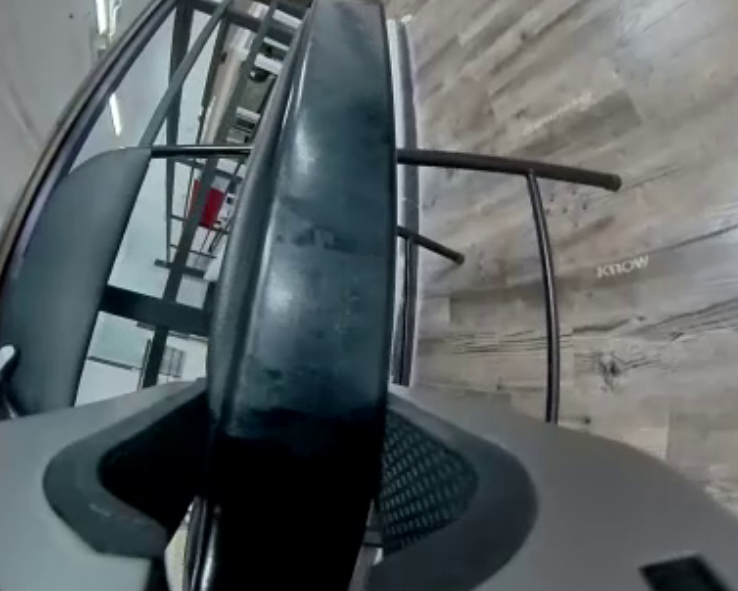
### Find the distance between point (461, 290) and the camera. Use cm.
70

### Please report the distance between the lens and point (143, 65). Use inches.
139

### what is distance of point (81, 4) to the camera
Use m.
1.47

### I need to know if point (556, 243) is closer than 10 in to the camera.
No

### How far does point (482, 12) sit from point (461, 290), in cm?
88

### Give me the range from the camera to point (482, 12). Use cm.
71

